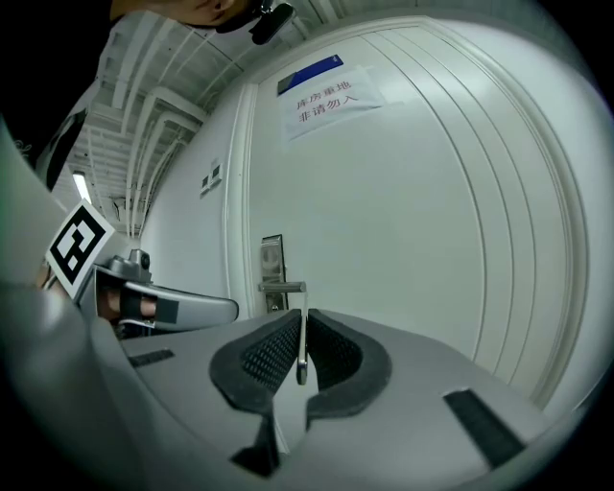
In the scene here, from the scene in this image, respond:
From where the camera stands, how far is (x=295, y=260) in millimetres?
354

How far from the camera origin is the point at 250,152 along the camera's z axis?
0.473 meters

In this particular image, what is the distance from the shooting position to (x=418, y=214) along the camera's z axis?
0.755ft

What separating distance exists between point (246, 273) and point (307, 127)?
1.590 ft

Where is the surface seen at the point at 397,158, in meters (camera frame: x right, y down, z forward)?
(0.191, -0.171, 0.250)

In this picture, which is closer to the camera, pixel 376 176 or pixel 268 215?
pixel 376 176

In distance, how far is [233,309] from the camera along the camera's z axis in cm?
13.2

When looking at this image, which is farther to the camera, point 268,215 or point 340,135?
point 268,215

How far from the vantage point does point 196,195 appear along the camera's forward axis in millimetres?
688

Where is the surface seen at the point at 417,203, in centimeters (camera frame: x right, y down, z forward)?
(21.2, -7.0, 23.1)

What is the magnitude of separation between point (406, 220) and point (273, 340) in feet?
0.936

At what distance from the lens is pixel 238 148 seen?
493 millimetres

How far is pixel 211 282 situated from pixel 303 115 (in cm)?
71.8

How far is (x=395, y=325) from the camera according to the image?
23.3cm

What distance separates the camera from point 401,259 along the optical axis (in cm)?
24.2

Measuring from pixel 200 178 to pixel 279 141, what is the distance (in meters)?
0.582

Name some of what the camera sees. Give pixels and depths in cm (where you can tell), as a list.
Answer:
- thin silver key (301, 348)
- lock plate (272, 259): 37.3 cm

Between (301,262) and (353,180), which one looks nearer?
(353,180)
